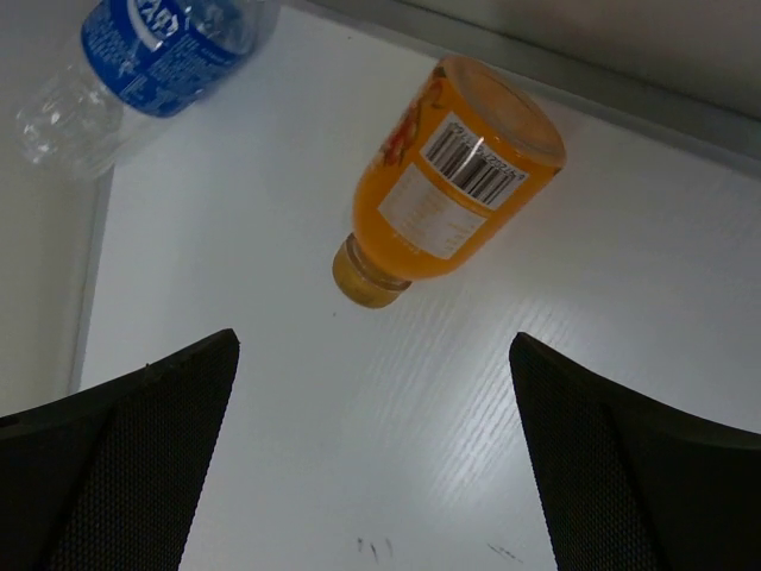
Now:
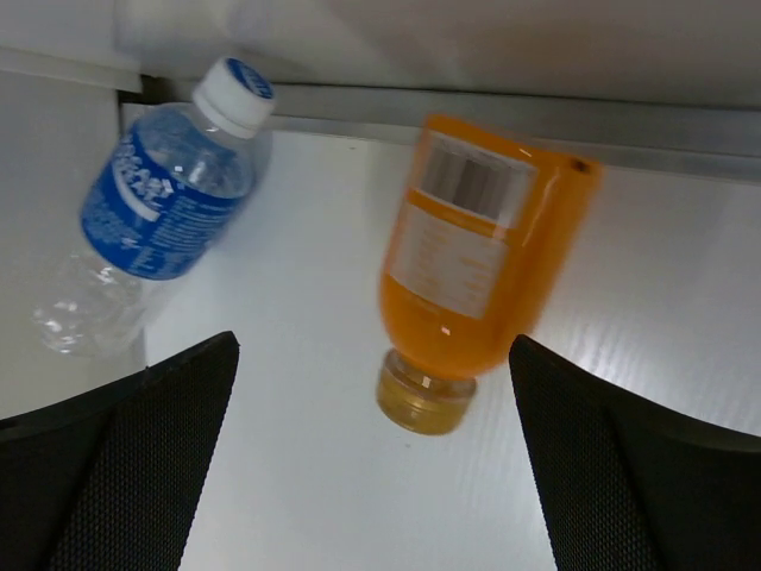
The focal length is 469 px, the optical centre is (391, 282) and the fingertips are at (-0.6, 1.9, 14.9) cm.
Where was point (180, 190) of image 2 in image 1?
[186, 29]
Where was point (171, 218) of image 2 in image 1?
[172, 53]
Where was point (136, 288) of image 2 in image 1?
[122, 116]
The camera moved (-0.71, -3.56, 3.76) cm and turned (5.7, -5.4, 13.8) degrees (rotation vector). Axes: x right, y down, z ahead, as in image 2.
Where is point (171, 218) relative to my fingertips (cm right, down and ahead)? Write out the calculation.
In image 1: (172, 53)
Lens distortion: small
Corrected for the turn = (172, 53) rotated by (-5.7, 5.4, -13.8) degrees = (191, 164)
Parallax in y = 164 - 218 = -54 px
Pixels from centre = 164 - 282 = -118 px
Depth = (focal length * move down - pixels from centre * move ahead) / parallax = (469 * (-3.56) - (-118) * 3.76) / (-54) = (-1669.64 - (-443.68)) / (-54) = -1225.96 / (-54) = 22.7 cm
Right of the camera = (x - centre x) * depth / focal length = (171 - 391) * 22.7 / 469 = -10.6 cm
Down from the camera = (y - centre y) * depth / focal length = (218 - 282) * 22.7 / 469 = -3.1 cm
Offset = (right, down, depth) - fingertips = (-10.6, -3.1, 22.7) - (-0.6, 1.9, 14.9) = (-10.0, -5.0, 7.8) cm
Would the fingertips close on that exact spot? no
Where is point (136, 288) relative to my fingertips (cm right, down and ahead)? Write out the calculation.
In image 1: (122, 116)
Lens distortion: small
Corrected for the turn = (122, 116) rotated by (-5.7, 5.4, -13.8) degrees = (159, 231)
Parallax in y = 231 - 288 = -57 px
Pixels from centre = 231 - 282 = -51 px
Depth = (focal length * move down - pixels from centre * move ahead) / parallax = (469 * (-3.56) - (-51) * 3.76) / (-57) = (-1669.64 - (-191.76)) / (-57) = -1477.88 / (-57) = 25.9 cm
Right of the camera ~ -14.2 cm
Down from the camera ~ 0.4 cm
Offset = (right, down, depth) - fingertips = (-14.2, 0.4, 25.9) - (-0.6, 1.9, 14.9) = (-13.6, -1.5, 11.0) cm
Would the fingertips close on that exact spot? no
